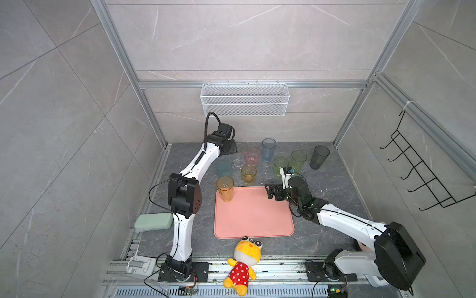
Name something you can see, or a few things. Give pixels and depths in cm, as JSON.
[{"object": "blue tall glass", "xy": [268, 146], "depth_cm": 103.4}, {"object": "clear glass", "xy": [238, 163], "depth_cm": 109.4}, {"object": "pink plastic tray", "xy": [249, 210], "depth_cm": 92.7}, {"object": "yellow plush toy red dress", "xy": [247, 252], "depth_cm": 73.2}, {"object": "white wire mesh basket", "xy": [227, 102], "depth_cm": 95.8}, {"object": "black wire hook rack", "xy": [444, 199], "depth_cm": 59.5}]
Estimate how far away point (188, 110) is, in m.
1.071
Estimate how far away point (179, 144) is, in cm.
124.1
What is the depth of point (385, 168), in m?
0.876
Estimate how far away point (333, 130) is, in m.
1.214
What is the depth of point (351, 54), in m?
0.851
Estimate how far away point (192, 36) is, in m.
0.788
